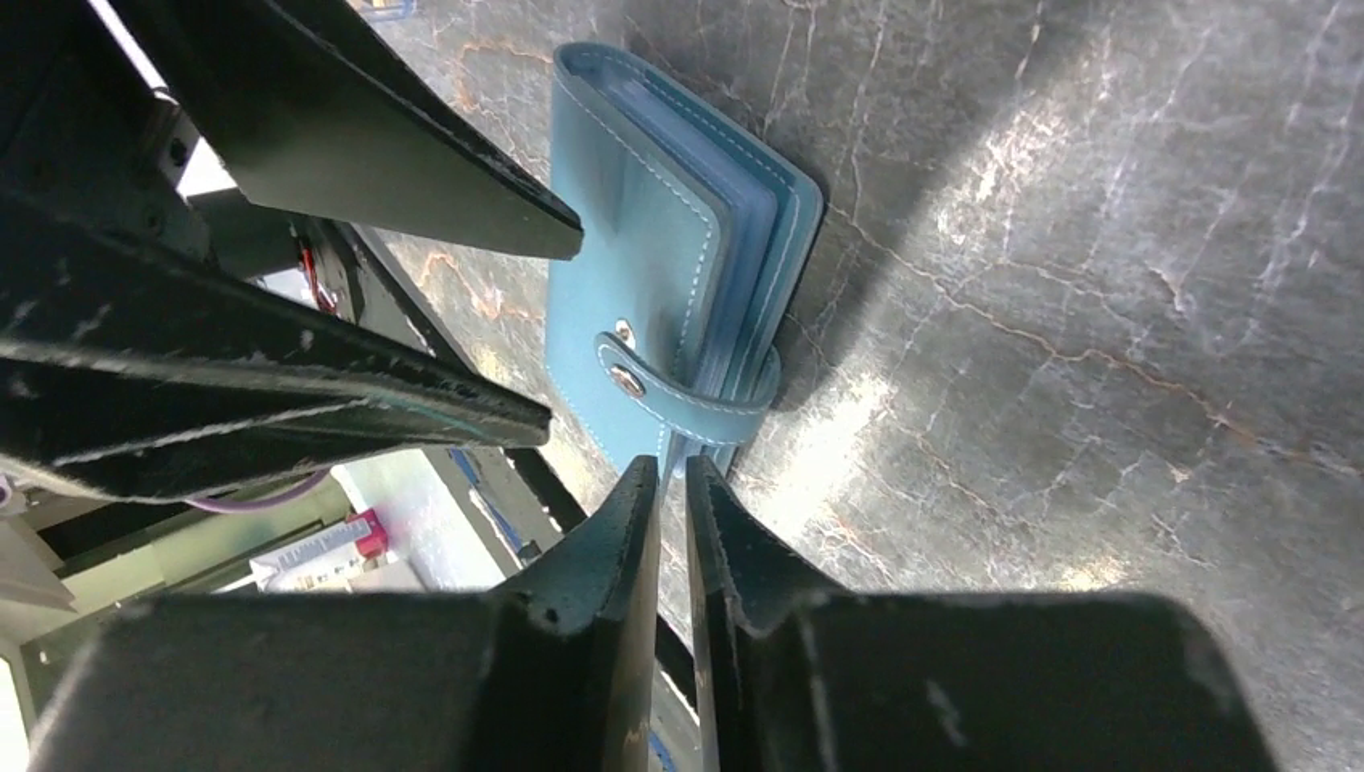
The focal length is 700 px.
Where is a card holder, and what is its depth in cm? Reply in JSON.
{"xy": [698, 208], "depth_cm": 13.3}
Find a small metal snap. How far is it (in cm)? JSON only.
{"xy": [623, 377], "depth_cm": 15.9}
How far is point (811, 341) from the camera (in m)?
0.157
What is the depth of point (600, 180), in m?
0.162
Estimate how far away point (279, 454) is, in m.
0.136
